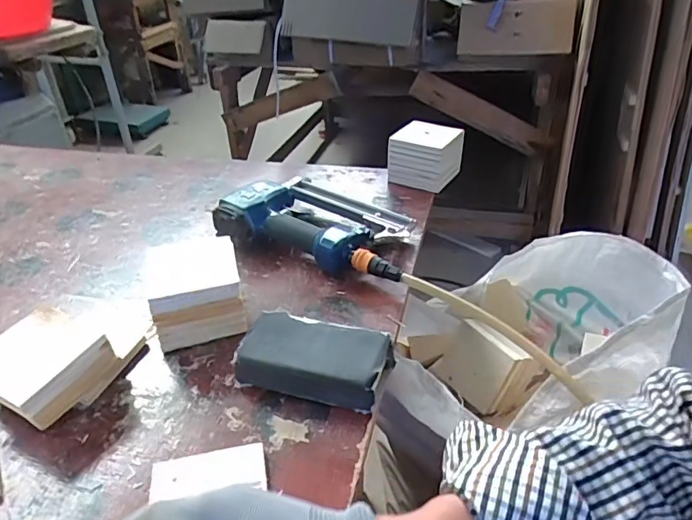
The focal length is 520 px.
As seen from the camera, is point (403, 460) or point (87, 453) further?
point (403, 460)

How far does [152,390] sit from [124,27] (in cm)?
231.7

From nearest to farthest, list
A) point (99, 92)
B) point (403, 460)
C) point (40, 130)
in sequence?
point (403, 460) < point (40, 130) < point (99, 92)

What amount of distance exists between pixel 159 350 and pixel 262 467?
19.4cm

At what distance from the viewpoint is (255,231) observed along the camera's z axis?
0.670m

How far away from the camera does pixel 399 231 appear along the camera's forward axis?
65.7 centimetres

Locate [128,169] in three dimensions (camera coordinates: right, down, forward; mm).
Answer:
(-369, -152, 879)

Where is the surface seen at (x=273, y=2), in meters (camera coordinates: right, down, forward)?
(-0.194, -0.688, 1.389)

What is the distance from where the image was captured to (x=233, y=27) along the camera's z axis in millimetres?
1361

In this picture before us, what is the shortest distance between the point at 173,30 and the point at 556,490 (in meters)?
2.764

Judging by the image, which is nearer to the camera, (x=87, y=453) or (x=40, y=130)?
(x=87, y=453)

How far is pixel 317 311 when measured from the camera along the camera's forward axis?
0.579 meters

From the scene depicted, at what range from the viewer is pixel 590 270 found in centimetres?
77.1

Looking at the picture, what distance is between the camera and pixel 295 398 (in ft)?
1.576

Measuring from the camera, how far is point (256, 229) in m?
0.670

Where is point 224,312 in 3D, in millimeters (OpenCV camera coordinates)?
(-124, 53, 531)

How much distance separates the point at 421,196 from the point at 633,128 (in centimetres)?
83.2

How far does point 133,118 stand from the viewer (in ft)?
7.785

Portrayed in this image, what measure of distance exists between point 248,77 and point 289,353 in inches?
49.76

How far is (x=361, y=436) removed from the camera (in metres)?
0.444

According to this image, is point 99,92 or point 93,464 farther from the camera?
point 99,92

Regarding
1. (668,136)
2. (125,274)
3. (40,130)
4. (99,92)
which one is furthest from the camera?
(99,92)

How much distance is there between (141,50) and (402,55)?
1.593 meters
